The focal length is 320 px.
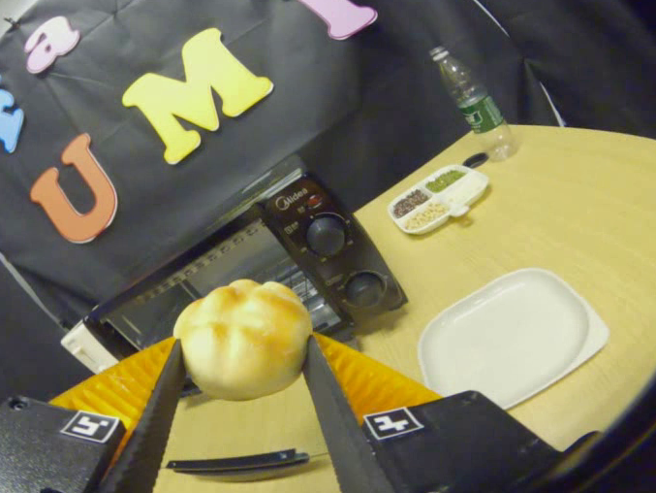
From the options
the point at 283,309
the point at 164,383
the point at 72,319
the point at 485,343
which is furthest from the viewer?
the point at 72,319

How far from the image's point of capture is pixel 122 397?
0.074 m

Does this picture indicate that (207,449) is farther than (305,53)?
No

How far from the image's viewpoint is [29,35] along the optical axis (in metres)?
0.415

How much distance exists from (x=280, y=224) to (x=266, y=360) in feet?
0.591

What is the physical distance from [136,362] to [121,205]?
32.19 inches

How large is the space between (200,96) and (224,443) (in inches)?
32.73

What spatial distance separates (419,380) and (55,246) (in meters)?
1.078

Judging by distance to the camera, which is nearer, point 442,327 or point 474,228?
point 442,327

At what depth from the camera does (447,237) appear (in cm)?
42.0

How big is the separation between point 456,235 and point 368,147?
1.381 ft

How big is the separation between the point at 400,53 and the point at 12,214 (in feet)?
4.546

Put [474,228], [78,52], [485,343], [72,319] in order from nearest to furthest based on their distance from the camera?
[485,343], [474,228], [78,52], [72,319]

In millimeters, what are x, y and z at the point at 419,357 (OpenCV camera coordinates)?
(94, 119, 271)

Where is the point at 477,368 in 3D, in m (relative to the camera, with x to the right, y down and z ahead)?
(0.138, 0.118, 0.226)

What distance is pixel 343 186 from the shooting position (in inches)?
30.12

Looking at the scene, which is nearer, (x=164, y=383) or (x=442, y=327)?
(x=164, y=383)

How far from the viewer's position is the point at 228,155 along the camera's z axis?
0.718m

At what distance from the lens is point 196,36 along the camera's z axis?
597 millimetres

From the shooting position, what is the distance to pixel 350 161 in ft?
2.440

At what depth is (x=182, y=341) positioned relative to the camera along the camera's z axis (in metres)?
0.124

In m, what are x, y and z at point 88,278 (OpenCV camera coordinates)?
(-0.755, 0.139, 0.775)

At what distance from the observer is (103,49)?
0.547 m
